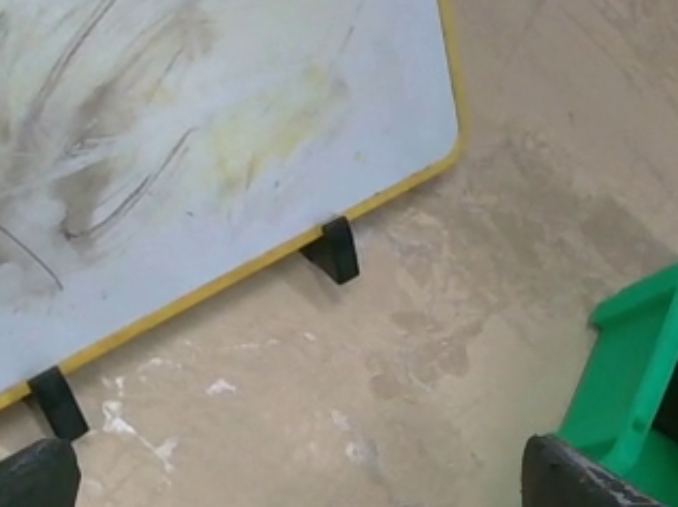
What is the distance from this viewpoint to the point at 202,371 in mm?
375

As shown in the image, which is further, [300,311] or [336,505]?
[300,311]

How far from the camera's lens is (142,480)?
348 mm

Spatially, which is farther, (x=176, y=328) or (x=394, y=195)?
(x=394, y=195)

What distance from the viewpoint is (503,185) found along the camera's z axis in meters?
0.479

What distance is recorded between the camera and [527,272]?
1.516 feet

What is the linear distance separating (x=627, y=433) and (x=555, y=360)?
0.323 ft

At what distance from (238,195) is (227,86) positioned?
46 millimetres

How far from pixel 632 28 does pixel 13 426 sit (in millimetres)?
462

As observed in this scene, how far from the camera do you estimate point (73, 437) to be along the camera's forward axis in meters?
0.321

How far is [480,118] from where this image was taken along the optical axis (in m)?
0.492

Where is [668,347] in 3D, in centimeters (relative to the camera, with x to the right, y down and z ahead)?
(15.0, 4.3, 37.4)

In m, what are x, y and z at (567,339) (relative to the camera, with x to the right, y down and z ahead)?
(0.126, 0.047, 0.455)

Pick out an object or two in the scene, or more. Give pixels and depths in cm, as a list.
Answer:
- bin (653, 377): 36.5 cm

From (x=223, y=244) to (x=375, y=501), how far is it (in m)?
0.138

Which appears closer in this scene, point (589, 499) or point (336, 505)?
point (589, 499)

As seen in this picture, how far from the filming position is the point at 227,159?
1.176ft

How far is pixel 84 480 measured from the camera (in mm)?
339
